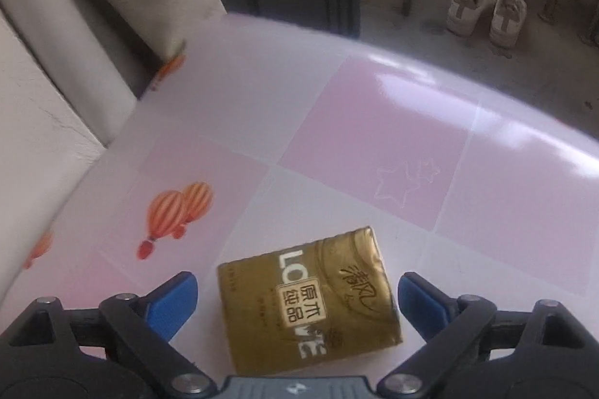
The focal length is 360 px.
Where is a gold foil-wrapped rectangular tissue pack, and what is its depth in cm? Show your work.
Pixel: (308, 306)
Endpoints: (226, 326), (388, 284)
Size in pixels = √((388 - 226)² + (326 - 284)²) = 167 px
Real size ≈ 6.4 cm
Distance = focal length · real size / size in pixels = 360 · 6.4 / 167 = 13.8 cm
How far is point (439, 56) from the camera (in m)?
0.824
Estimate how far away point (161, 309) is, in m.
0.101
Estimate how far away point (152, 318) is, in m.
0.096
